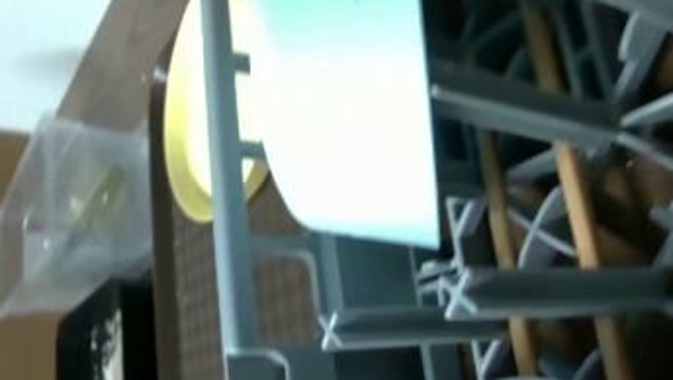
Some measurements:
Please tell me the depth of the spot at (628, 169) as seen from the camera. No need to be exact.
20 centimeters
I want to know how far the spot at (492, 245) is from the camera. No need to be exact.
24 centimeters
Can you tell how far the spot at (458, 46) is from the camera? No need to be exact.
26 centimeters
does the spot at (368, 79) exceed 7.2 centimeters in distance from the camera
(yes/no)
yes
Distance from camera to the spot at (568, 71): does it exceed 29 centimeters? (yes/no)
no
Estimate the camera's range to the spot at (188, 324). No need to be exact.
50 centimeters
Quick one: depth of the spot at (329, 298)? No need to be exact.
24 centimeters
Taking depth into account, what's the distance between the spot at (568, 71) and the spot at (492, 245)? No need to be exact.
7 centimeters
